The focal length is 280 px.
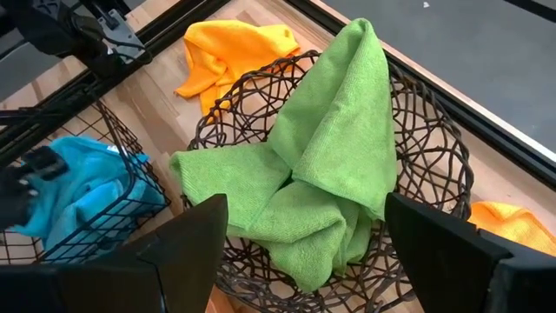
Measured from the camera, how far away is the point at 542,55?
1.350 m

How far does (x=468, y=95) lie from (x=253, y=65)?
1274 mm

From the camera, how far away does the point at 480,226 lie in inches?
13.29

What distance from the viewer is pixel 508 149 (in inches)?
14.11

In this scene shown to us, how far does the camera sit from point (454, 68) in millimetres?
1416

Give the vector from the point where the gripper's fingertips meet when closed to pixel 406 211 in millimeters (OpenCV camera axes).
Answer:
(29, -1, -18)

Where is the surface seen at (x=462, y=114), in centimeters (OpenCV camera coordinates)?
(24.9, -6.0, 38.9)

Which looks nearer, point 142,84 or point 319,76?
point 319,76

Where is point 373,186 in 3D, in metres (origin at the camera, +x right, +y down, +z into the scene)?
(0.101, 0.032, 0.314)

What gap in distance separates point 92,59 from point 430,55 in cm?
152.0

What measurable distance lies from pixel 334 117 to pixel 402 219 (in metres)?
0.207

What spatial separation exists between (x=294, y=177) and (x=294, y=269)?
9.4cm

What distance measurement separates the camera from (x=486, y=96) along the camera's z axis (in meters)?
1.322

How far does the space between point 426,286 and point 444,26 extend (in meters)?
1.839

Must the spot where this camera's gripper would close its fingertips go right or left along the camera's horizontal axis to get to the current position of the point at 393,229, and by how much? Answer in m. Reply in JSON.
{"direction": "right", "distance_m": 0.028}

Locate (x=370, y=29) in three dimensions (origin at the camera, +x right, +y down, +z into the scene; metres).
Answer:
(0.097, -0.143, 0.314)

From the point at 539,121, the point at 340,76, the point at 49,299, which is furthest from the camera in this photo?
the point at 539,121

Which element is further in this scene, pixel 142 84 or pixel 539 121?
pixel 539 121

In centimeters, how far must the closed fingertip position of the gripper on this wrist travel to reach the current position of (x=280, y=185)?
21.6

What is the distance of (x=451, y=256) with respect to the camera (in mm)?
71

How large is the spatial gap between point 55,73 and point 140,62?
0.234 meters

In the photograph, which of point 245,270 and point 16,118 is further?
point 16,118

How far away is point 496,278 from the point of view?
0.189 feet

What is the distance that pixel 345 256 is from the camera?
1.021 ft

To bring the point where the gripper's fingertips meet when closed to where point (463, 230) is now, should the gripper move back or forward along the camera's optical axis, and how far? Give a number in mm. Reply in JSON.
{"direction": "back", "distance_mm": 36}

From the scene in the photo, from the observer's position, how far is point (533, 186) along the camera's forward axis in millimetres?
346

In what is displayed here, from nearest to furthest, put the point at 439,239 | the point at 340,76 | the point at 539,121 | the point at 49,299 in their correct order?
the point at 49,299 < the point at 439,239 < the point at 340,76 < the point at 539,121
